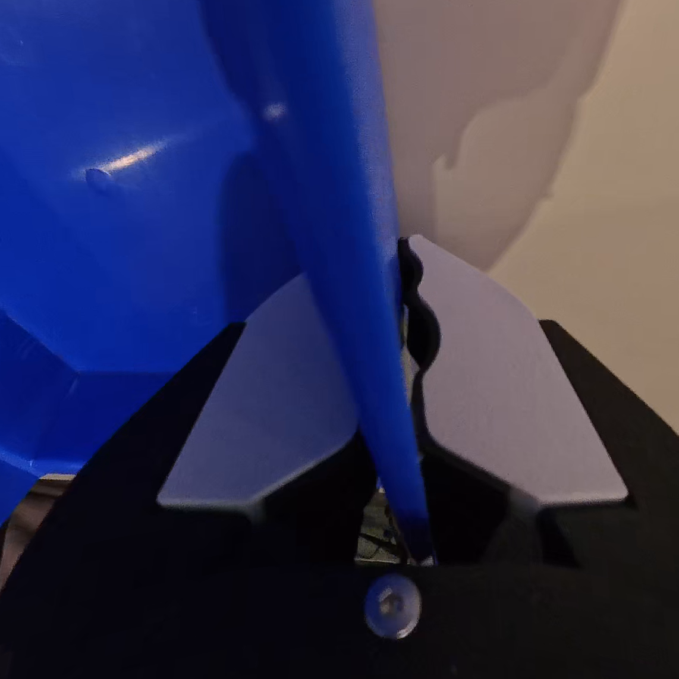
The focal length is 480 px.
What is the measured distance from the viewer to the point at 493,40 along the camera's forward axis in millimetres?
103

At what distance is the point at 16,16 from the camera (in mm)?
128

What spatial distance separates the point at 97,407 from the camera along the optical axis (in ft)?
0.871

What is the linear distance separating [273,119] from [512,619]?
54mm

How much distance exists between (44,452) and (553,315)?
247 mm

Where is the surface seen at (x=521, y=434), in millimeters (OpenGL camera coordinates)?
(28, -14, -73)

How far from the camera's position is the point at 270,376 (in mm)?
88

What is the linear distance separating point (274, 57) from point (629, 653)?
0.207ft

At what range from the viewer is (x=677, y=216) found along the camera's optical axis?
13.8cm

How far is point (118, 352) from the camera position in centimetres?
26.1

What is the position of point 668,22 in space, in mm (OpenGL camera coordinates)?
(76, 73, -92)

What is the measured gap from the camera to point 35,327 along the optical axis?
9.88 inches

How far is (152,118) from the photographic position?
0.145m

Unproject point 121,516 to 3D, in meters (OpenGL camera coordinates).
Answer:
(-0.027, -0.022, -0.071)

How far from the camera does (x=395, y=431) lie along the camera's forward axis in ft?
0.220
